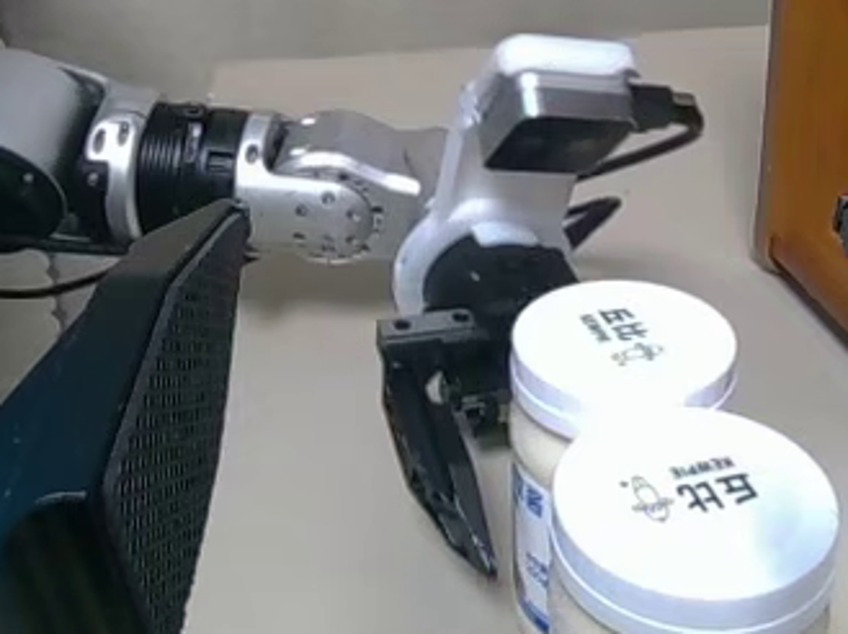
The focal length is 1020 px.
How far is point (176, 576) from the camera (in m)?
0.080
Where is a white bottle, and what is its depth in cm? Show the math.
Position in the image: (692, 516)
Opposite edges: (554, 542), (835, 549)
Apparent size = √((835 − 554)² + (549 − 542)²) = 281 px
Real size ≈ 5.0 cm
Depth = focal length × real size / apparent size = 1020 × 5.0 / 281 = 18.1 cm
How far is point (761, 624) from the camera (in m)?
0.173
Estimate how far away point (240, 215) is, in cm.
10.6
